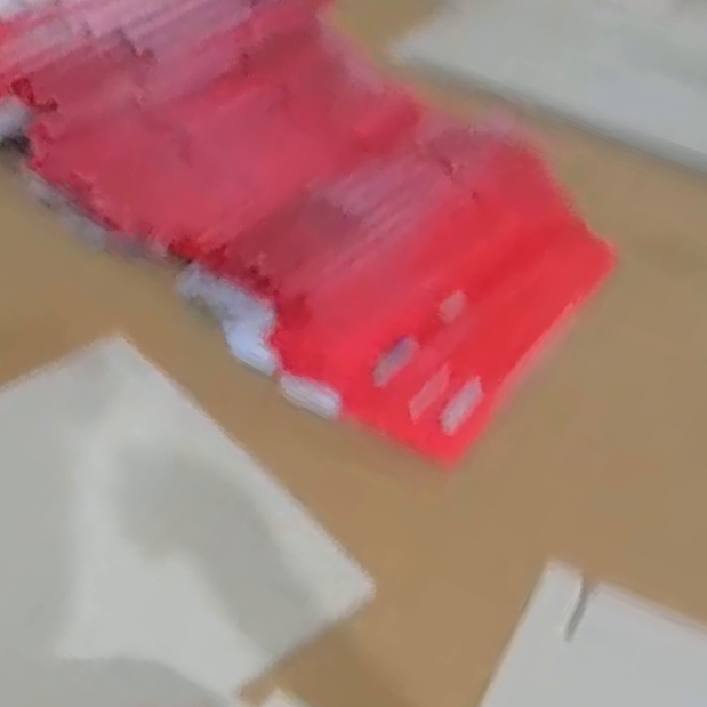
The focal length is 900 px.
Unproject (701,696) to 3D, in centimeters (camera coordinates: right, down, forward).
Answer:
(21.7, 21.6, 58.5)

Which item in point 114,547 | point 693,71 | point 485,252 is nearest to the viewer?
point 114,547

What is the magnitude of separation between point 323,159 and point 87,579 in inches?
18.68

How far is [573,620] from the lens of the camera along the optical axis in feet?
2.026

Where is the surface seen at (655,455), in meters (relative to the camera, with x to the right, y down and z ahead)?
(0.205, 0.071, 0.650)

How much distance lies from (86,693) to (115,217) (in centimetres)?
42.4

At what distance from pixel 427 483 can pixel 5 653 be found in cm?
33.1

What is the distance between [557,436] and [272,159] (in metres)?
0.377

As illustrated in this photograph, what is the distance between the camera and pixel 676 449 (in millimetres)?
645

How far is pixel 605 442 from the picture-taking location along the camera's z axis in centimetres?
66.8

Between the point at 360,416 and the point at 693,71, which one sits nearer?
the point at 360,416

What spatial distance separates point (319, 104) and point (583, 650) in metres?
0.565

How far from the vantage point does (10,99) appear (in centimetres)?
86.1

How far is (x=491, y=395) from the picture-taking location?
28.95 inches

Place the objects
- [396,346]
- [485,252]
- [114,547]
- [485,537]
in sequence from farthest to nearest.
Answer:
[485,252] > [396,346] > [485,537] > [114,547]

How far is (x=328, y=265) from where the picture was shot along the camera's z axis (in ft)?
2.404

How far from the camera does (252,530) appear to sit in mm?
633

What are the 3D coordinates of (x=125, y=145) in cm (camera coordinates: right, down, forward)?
(-21.0, -19.1, 83.1)

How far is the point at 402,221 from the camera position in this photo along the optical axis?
0.793 metres

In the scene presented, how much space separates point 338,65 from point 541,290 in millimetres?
320

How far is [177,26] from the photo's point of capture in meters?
0.890

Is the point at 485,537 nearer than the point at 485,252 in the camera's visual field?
Yes

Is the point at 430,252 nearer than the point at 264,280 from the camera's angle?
No
